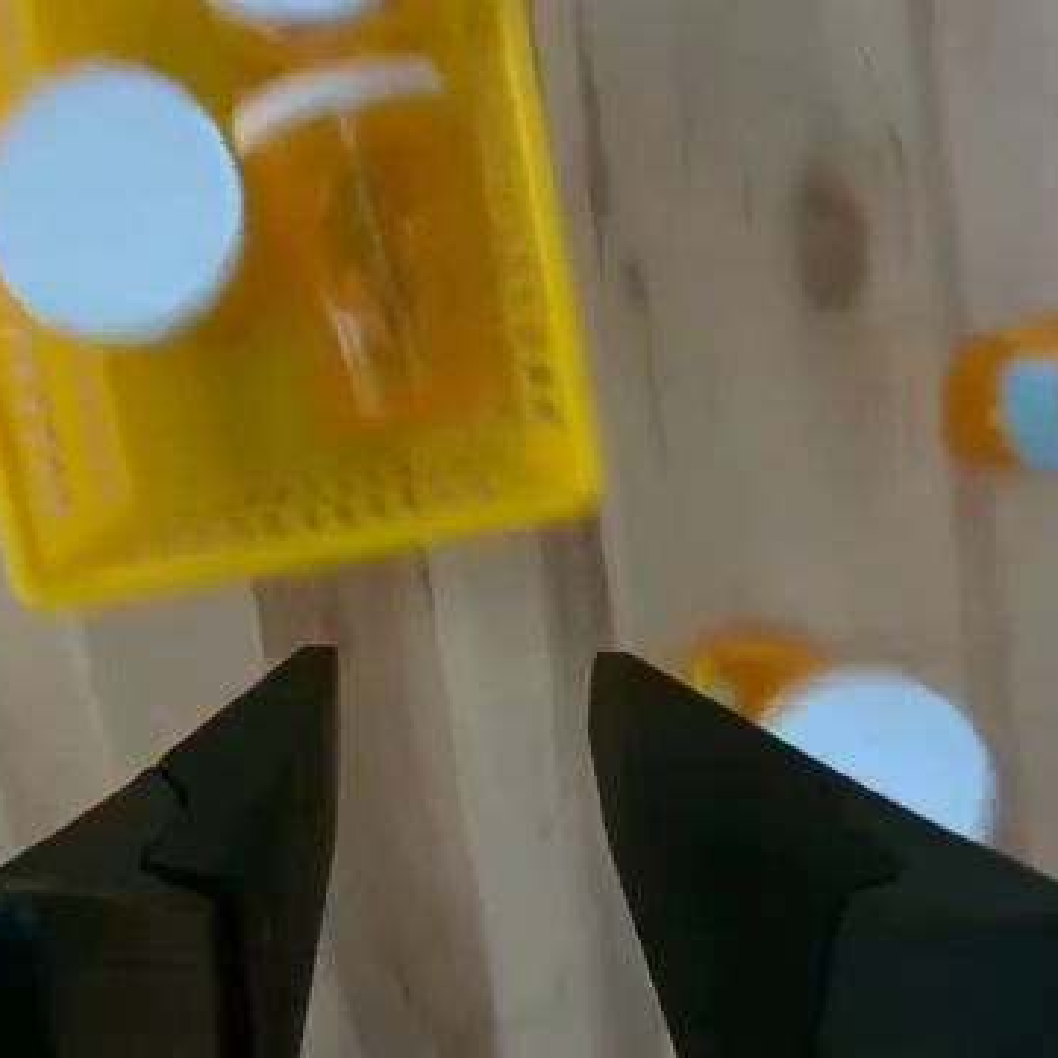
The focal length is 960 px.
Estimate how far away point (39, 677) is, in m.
0.24
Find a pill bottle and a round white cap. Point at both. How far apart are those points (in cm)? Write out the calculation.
Pill bottle: pixel (859, 715), depth ≈ 17.5 cm
Round white cap: pixel (107, 166), depth ≈ 16.0 cm
Gap in the image plane ≈ 16.5 cm
Depth gap = 17.5 - 16.0 = 1.5 cm
Straight-line distance = √(gap in the image plane² + depth gap²) = √(16.5² + 1.5²) = 16.6 cm
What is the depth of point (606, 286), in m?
0.23
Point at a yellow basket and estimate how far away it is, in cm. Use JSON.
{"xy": [171, 483], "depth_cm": 23.1}
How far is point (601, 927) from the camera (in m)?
0.25
